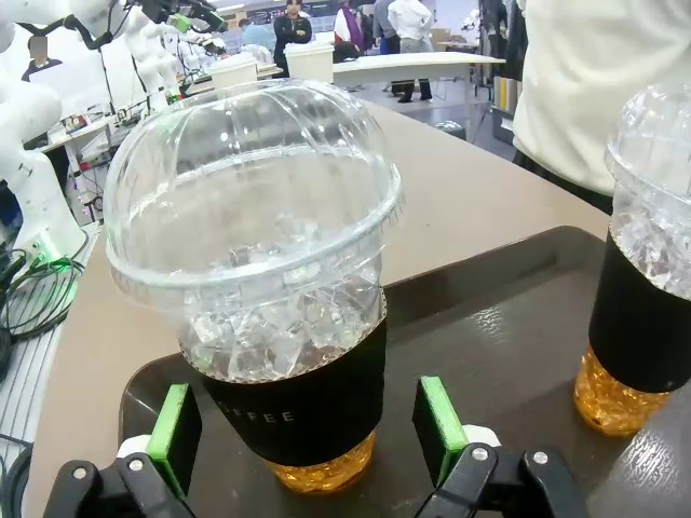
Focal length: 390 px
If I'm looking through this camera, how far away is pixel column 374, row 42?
540.2 cm
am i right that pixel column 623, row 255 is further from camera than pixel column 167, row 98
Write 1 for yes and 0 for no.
0
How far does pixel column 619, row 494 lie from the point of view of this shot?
14.3 cm
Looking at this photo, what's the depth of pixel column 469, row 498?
7.0 cm
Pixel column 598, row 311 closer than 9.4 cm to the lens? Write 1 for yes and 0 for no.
0
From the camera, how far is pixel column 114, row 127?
220.8 cm
